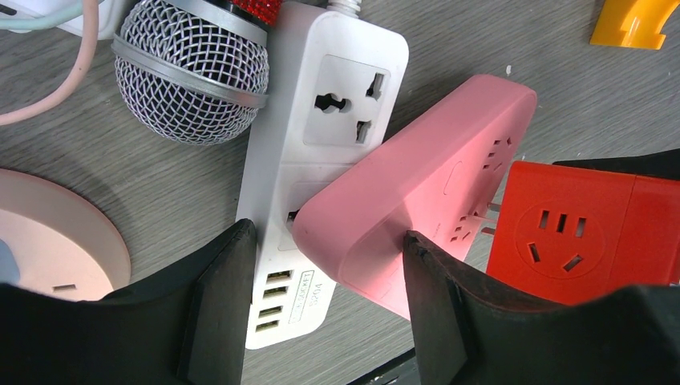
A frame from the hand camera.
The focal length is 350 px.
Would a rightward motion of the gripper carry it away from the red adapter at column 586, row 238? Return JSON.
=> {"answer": false}
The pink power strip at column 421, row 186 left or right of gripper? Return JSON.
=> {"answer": "right"}
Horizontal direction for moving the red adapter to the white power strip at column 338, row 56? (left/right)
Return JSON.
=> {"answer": "left"}
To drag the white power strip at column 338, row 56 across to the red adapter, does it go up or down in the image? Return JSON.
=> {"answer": "down"}
